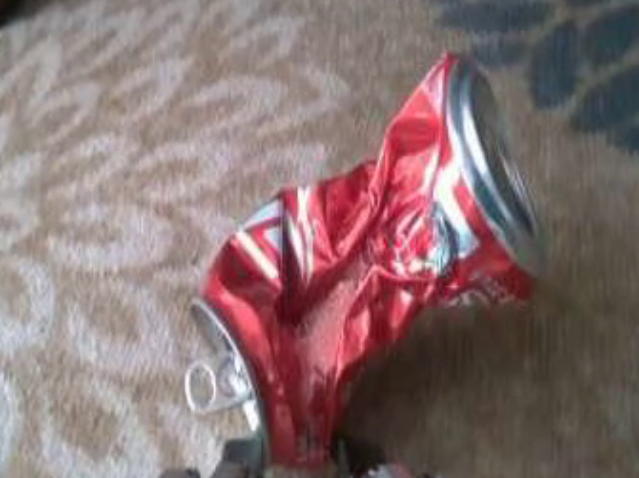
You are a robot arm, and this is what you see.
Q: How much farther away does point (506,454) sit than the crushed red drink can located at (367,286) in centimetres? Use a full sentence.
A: Behind the crushed red drink can located at (367,286), at a greater camera distance, sits point (506,454), by 3.5 centimetres.
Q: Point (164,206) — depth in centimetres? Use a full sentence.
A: In this image, the depth of point (164,206) is roughly 30.1 centimetres.
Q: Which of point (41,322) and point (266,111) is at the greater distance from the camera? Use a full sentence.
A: Of point (41,322) and point (266,111), the one sitting further away is point (266,111).
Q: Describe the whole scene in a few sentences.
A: A crumpled red and silver can with white markings lies on a beige patterned carpet, its ring-shaped pull tab sticking out at the lower left. The carpet has pale looping shapes on the left and dark bluish-grey shapes in the upper right corner. Parts of what look like dark gripper fingers show at the bottom edge.
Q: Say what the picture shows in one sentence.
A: The picture shows a crushed red drink can on a beige patterned carpet, with dark gripper parts just visible at the bottom edge.
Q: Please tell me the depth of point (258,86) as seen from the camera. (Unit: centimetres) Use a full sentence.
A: Point (258,86) is at a depth of 34.6 centimetres.
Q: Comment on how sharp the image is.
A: Slightly blurry and grainy.
